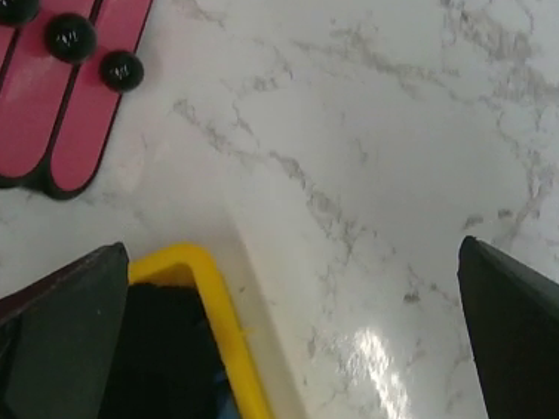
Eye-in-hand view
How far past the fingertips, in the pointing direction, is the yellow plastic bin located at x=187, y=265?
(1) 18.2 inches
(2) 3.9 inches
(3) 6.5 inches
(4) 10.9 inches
(2) 3.9 inches
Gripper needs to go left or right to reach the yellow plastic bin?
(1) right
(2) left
(2) left
